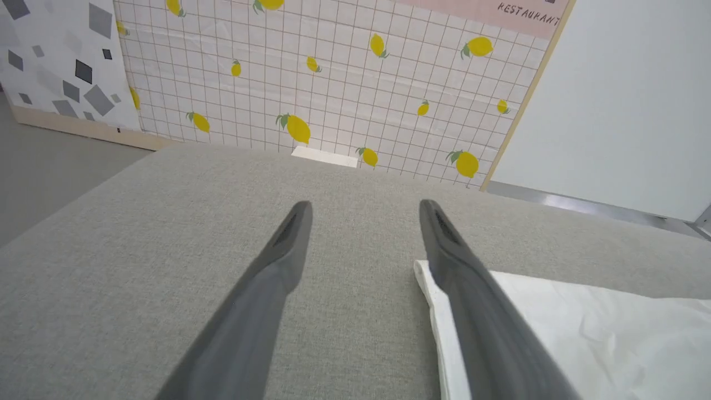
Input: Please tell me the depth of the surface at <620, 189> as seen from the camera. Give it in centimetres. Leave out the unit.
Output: 111.2
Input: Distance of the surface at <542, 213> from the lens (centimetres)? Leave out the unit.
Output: 40.9
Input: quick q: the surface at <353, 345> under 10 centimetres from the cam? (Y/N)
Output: N
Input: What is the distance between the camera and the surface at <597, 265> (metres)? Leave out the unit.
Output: 0.324
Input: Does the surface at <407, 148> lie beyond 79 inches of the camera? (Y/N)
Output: N
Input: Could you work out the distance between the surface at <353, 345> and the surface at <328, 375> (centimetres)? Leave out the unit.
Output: 2.7
